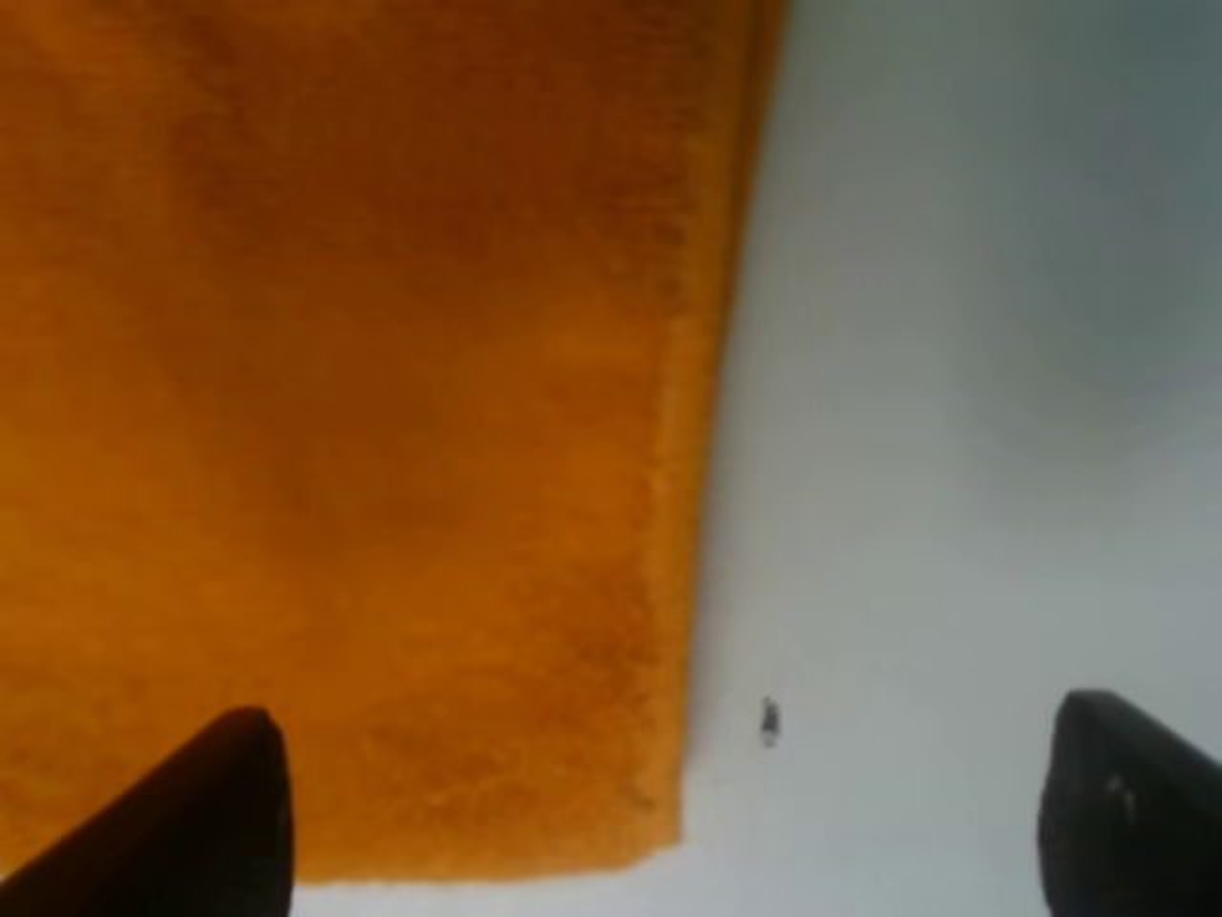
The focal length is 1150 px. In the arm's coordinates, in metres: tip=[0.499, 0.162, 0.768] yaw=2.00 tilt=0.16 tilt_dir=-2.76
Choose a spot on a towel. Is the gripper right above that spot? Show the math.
Towel: at (367, 276)
Where the gripper would land: (647, 666)
Gap right in the image ≈ -0.032 m
Gap up in the image ≈ 0.049 m
Image right, in the arm's axes = (cos(yaw), sin(yaw)) = (cos(2.00), sin(2.00)) = (-0.416, 0.909)
Image up, in the arm's axes = (-sin(yaw), cos(yaw)) = (-0.909, -0.416)
Move = gap right · image right + gap up · image up = -0.032 · (-0.416, 0.909) + 0.049 · (-0.909, -0.416) = (-0.031, -0.049) m
Goal = tip + move = (0.499, 0.162) + (-0.031, -0.049) = (0.468, 0.113) m
Distance to move = √((-0.031)² + (-0.049)²) = 0.058 m
Lined up (within 0.02 m)? 0.058 ≥ 0.02, so no
